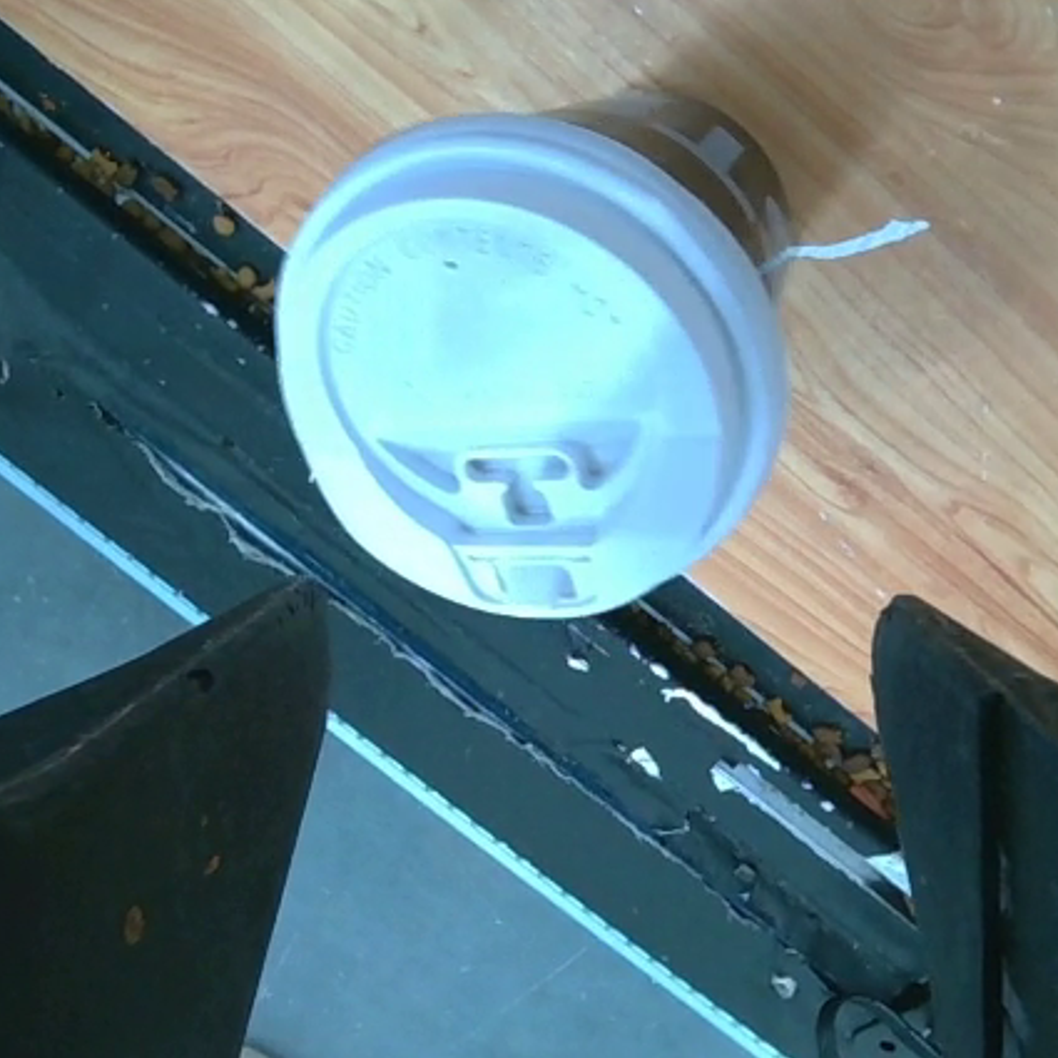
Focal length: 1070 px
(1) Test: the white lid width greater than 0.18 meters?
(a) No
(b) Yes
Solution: (a)
